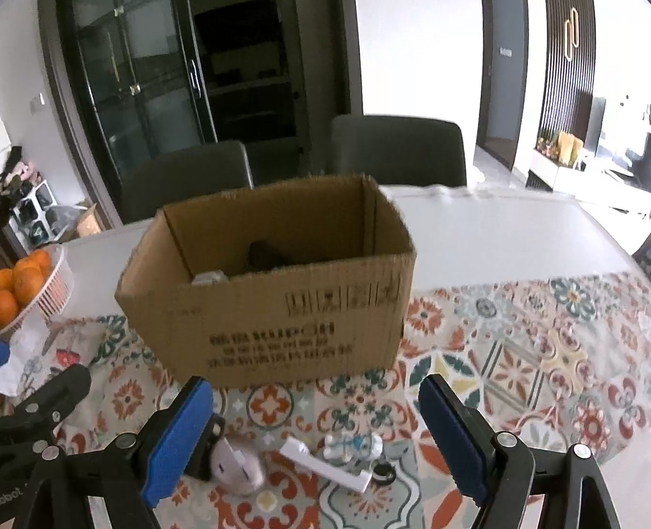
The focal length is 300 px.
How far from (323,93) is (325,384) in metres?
1.497

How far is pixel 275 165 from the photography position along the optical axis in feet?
8.519

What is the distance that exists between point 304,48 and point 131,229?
1.240 metres

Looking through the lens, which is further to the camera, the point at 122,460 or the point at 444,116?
the point at 444,116

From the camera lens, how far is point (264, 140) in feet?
10.024

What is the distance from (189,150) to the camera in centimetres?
61.9

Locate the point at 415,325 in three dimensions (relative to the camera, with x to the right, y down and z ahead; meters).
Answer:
(0.109, 0.071, 0.342)

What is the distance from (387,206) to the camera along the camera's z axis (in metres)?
0.257

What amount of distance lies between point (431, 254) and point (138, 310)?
397 millimetres

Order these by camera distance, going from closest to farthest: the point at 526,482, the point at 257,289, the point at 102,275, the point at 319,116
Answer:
the point at 526,482, the point at 257,289, the point at 102,275, the point at 319,116

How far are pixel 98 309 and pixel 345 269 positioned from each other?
1.504 feet

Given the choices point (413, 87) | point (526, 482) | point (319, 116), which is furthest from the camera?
point (319, 116)

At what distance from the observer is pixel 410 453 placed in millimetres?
227

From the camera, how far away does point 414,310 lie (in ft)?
1.178

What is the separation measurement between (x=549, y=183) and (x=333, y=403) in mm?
2646

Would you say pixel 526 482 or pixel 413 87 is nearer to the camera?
pixel 526 482

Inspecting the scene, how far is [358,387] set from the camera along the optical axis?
0.939 feet

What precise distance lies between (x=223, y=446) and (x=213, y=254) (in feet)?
0.725

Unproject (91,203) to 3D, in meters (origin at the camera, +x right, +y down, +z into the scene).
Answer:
(-1.410, -0.422, 1.379)

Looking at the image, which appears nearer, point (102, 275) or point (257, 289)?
point (257, 289)

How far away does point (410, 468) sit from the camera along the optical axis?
0.215 m

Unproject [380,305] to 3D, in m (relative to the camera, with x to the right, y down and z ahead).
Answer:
(0.042, 0.031, 0.221)

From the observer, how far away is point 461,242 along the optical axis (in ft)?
1.511
